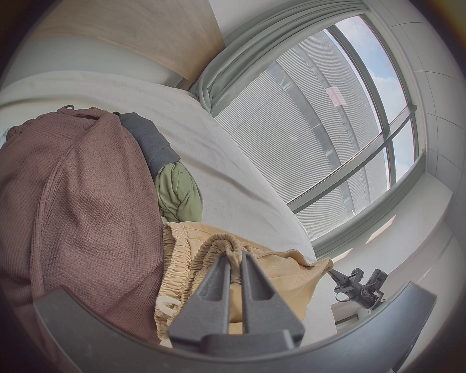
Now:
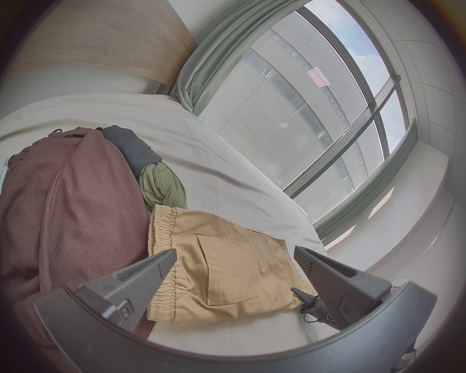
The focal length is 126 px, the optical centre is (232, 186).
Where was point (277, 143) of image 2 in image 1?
[288, 157]
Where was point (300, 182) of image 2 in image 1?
[305, 198]
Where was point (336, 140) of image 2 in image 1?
[345, 162]
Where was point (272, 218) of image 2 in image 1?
[277, 233]
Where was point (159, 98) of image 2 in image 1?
[180, 93]
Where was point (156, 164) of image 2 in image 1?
[175, 164]
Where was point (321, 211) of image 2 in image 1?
[321, 229]
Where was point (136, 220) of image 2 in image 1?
[149, 228]
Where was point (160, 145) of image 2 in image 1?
[178, 142]
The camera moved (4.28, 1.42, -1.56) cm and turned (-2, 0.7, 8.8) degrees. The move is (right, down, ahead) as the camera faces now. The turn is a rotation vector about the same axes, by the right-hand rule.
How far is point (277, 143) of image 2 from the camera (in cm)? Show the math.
In image 1: (288, 157)
Lens distortion: small
With the camera's turn undone = (288, 157) rotated by (2, -0.7, -8.8) degrees = (281, 144)
Disparity in x = 281 − 277 = 4 px, too small to triangulate
Depth ≈ 120.6 cm
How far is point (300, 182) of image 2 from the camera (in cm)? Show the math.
In image 1: (305, 198)
Lens distortion: too large to triangulate
Depth ≈ 136.5 cm
